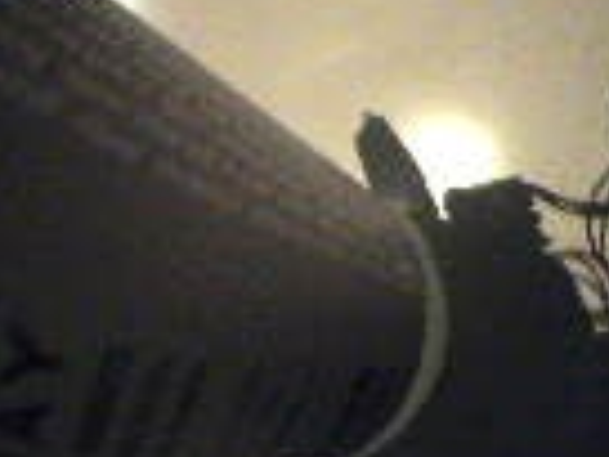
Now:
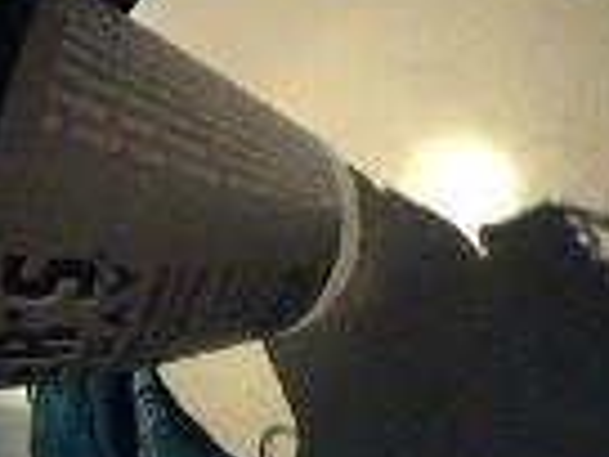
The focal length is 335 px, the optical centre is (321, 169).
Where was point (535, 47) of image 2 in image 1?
[536, 19]
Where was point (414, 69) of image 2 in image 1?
[410, 21]
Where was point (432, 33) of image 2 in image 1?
out of view
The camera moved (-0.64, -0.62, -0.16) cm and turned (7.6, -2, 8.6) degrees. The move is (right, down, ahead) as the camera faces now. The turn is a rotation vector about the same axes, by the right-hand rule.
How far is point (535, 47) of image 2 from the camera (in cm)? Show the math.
Match in image 1: (536, 19)
Lens distortion: too large to triangulate
Estimated depth: about 11.4 cm
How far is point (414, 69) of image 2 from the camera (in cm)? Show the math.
Match in image 1: (410, 21)
Lens distortion: too large to triangulate
Estimated depth: about 14.2 cm
